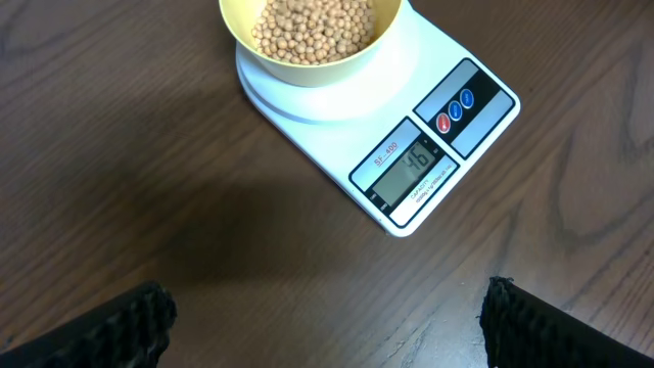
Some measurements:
sideways move to the display at pixel (414, 164) (centimetres): 6 to the right
TCP to the display at pixel (414, 164) along tool axis (centimetres): 16
